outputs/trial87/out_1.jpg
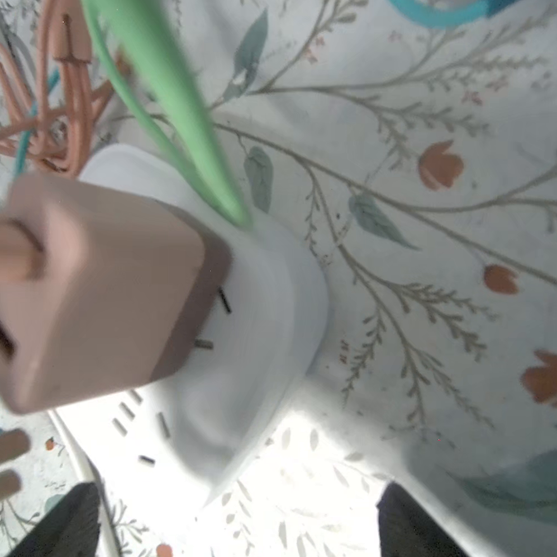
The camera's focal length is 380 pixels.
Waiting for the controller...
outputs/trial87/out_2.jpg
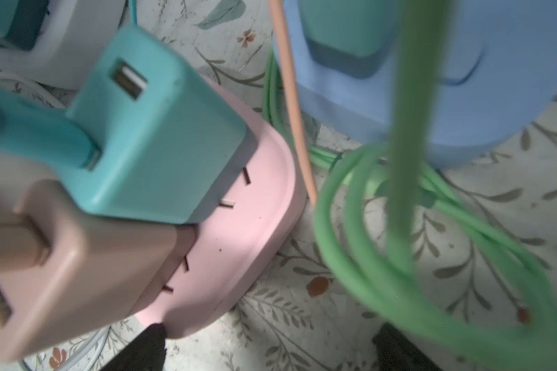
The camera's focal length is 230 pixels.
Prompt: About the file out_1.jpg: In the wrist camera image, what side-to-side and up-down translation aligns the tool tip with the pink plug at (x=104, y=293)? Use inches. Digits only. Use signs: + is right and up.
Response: [-0.9, 2.2]

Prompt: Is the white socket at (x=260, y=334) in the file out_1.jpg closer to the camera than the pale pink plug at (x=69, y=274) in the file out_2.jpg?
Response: No.

